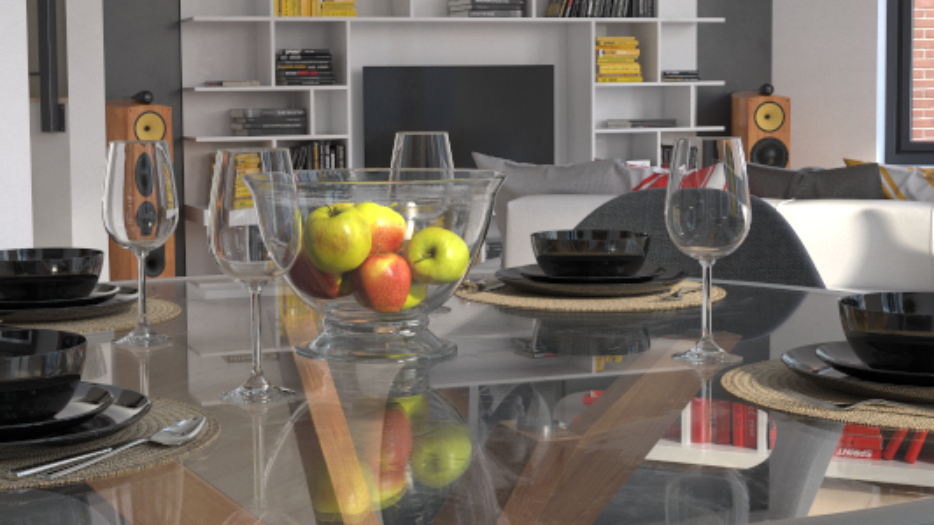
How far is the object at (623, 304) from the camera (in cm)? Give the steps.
Opposite edges: (466, 300), (703, 294)
Actual span ~ 31.7 cm
Span in pixels = sqrt((703 - 466)**2 + (300 - 294)**2) = 237 px
Focal length ~ 1550 px
Depth = focal length * actual span / span in pixels = 1550 * 31.7 / 237 = 207.3 cm
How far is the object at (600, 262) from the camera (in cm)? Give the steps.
Opposite edges: (497, 273), (682, 273)
Actual span ~ 24.9 cm
Span in pixels = 682 - 497 = 185 px
Depth = focal length * actual span / span in pixels = 1550 * 24.9 / 185 = 208.6 cm
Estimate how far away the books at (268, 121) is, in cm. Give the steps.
Opposite edges: (229, 122), (307, 121)
Actual span ~ 40.1 cm
Span in pixels = sqrt((307 - 229)**2 + (122 - 121)**2) = 78 px
Depth = focal length * actual span / span in pixels = 1550 * 40.1 / 78 = 796.9 cm
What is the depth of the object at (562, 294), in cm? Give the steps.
Opposite edges: (458, 288), (695, 285)
Actual span ~ 31.8 cm
Span in pixels = sqrt((695 - 458)**2 + (288 - 285)**2) = 237 px
Depth = focal length * actual span / span in pixels = 1550 * 31.8 / 237 = 208.0 cm
